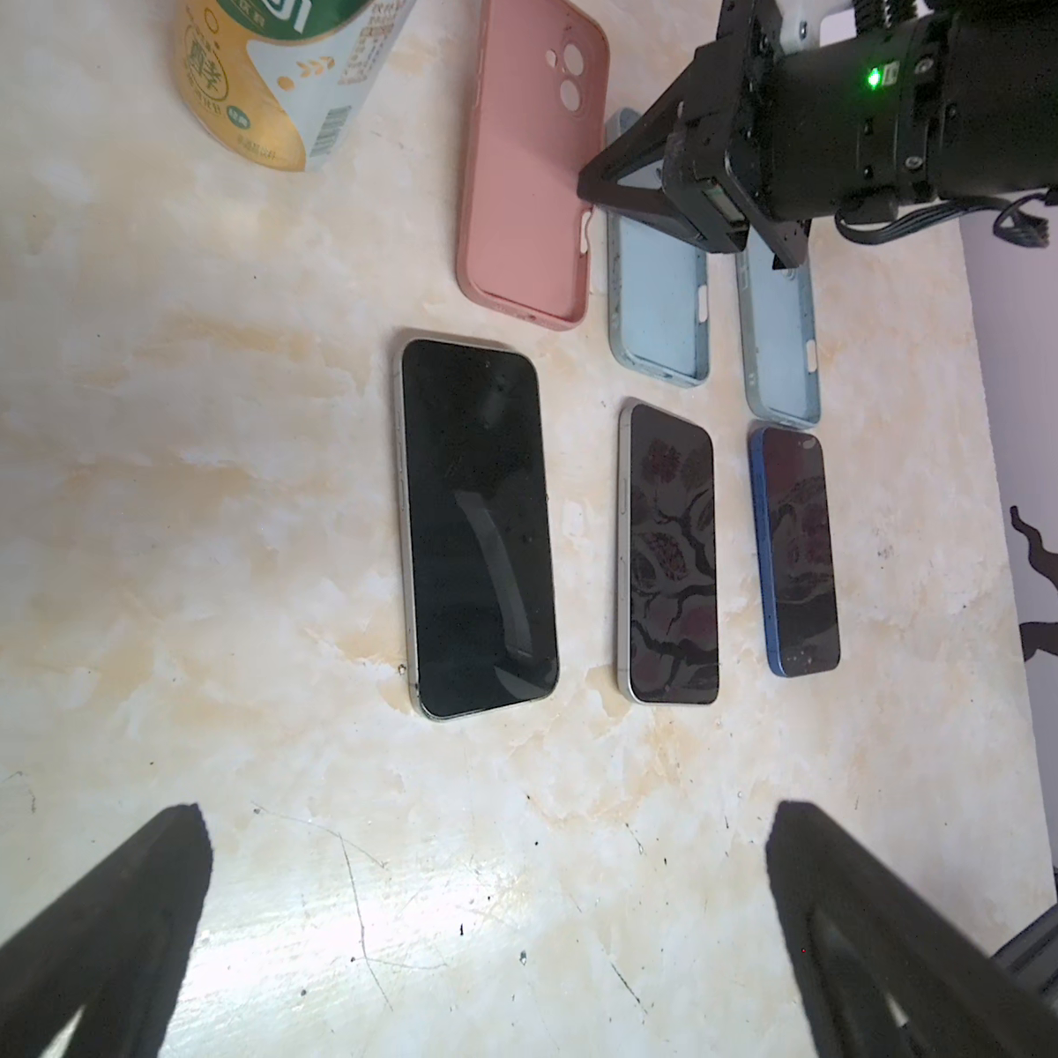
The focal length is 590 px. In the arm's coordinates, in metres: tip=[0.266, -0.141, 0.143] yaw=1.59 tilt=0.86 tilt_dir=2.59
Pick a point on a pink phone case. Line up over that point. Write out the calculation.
Pink phone case: at (532, 137)
Spot straight below the gripper: (279, 737)
Gap right in the picture ≈ 0.102 m
Gap up in the picture ≈ 0.264 m
Picture right, in the arm's axes = (cos(yaw), sin(yaw)) = (cos(1.59), sin(1.59)) = (-0.019, 1.000)
Picture up, in the arm's axes = (-sin(yaw), cos(yaw)) = (-1.000, -0.019)
Move = gap right · picture right + gap up · picture up = 0.102 · (-0.019, 1.000) + 0.264 · (-1.000, -0.019) = (-0.266, 0.097) m
Target = tip + move = (0.266, -0.141) + (-0.266, 0.097) = (0.000, -0.044) m
Length of the move = √((-0.266)² + 0.097²) = 0.283 m
Lined up already (within 0.02 m)? 0.283 ≥ 0.02, so no
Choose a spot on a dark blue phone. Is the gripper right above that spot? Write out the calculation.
Dark blue phone: at (790, 497)
Spot straight below the gripper: (279, 737)
Gap right in the picture ≈ 0.313 m
Gap up in the picture ≈ 0.117 m
Picture right, in the arm's axes = (cos(yaw), sin(yaw)) = (cos(1.59), sin(1.59)) = (-0.019, 1.000)
Picture up, in the arm's axes = (-sin(yaw), cos(yaw)) = (-1.000, -0.019)
Move = gap right · picture right + gap up · picture up = 0.313 · (-0.019, 1.000) + 0.117 · (-1.000, -0.019) = (-0.123, 0.311) m
Target = tip + move = (0.266, -0.141) + (-0.123, 0.311) = (0.143, 0.170) m
Length of the move = √((-0.123)² + 0.311²) = 0.334 m
Lined up (within 0.02 m)? 0.334 ≥ 0.02, so no
